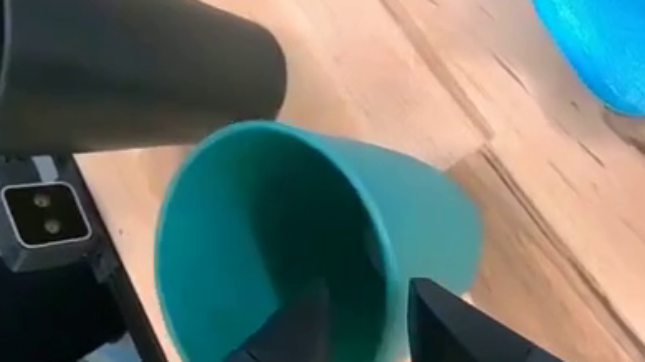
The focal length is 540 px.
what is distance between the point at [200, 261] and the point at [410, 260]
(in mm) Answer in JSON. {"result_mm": 71}
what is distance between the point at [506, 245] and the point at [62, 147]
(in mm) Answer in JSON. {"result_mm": 163}
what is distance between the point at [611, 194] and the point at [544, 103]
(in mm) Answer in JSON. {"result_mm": 39}
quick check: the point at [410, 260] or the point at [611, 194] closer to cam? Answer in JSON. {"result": "point at [410, 260]"}
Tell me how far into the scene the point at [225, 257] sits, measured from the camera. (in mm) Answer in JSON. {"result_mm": 170}
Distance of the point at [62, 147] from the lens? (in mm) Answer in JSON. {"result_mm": 182}
